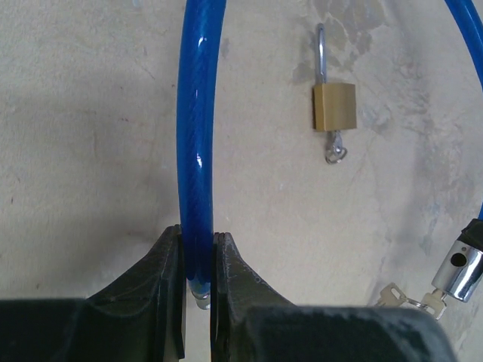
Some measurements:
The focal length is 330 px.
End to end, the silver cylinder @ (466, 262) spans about 0.039 meters.
